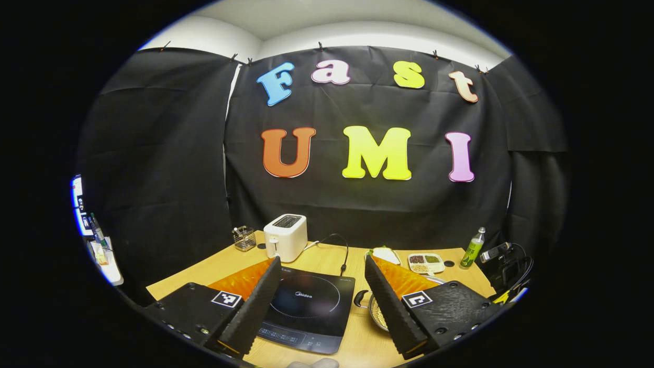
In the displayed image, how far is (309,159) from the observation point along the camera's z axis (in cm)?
80.7

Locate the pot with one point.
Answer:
[378, 314]

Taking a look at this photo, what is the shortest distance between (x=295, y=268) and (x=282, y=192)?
0.441m

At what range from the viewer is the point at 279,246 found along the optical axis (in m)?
0.536

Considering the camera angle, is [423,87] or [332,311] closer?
[332,311]

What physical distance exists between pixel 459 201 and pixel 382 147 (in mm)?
530

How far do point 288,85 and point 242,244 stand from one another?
3.137 ft

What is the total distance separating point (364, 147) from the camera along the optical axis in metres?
0.767

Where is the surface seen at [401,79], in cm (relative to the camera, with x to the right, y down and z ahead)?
(41.5, -66.5, 69.6)

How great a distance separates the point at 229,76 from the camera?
756 mm

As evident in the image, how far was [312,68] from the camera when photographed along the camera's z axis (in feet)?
2.513

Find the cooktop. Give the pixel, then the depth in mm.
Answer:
(311,307), 299 mm

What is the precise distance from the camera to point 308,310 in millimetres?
291

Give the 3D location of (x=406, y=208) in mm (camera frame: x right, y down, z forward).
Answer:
(383, 132, 733)

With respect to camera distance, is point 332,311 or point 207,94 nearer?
point 332,311

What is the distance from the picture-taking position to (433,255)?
52.3cm

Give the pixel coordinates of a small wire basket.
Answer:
(245,239)

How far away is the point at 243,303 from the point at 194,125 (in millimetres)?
989

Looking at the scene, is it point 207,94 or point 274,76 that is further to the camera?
point 274,76

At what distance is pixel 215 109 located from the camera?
742mm
